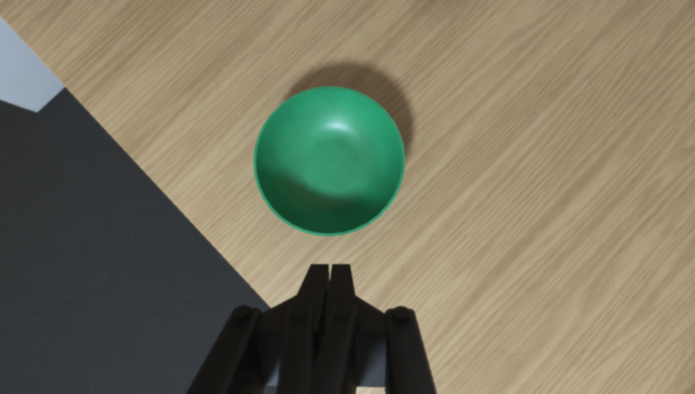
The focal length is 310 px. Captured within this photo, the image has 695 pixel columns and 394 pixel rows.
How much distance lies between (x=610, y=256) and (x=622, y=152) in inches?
4.91

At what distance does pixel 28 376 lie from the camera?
1164 millimetres

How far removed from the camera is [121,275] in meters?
1.189

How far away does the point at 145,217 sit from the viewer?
1208 mm

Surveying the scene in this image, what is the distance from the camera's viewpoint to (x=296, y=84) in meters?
0.389

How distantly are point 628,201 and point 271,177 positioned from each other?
416 mm

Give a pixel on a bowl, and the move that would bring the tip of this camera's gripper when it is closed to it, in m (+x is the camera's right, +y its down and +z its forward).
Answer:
(329, 161), offset (-0.017, -0.075, 0.266)

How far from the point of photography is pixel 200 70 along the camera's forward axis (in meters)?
0.395

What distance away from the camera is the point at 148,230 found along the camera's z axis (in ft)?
3.945

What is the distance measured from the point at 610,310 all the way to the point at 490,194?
186 mm

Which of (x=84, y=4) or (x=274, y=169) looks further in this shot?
(x=84, y=4)

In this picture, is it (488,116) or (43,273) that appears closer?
(488,116)

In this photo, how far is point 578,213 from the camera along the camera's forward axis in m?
0.364

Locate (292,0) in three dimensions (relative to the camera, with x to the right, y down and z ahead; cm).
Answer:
(-7.0, -25.3, 40.0)

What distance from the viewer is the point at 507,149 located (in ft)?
1.225

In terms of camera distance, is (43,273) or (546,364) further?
(43,273)

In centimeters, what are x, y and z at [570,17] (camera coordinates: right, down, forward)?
(27.9, -22.4, 38.7)

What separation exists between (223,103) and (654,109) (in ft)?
1.726
